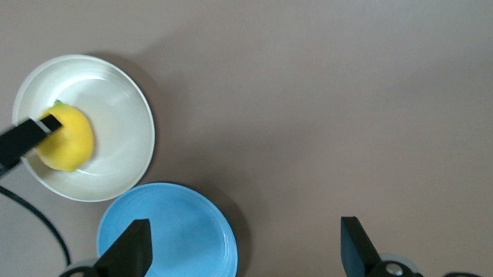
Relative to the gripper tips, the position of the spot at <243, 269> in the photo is lower.
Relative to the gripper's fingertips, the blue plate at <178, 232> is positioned 110 millimeters to the left, 147 millimeters down and 264 millimeters forward.
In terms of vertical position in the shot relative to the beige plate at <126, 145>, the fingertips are further down.
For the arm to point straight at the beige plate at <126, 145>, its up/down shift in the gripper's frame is 26 millimeters down.
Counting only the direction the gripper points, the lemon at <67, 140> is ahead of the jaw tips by 246 millimeters.
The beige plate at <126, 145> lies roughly 324 millimeters from the fingertips.
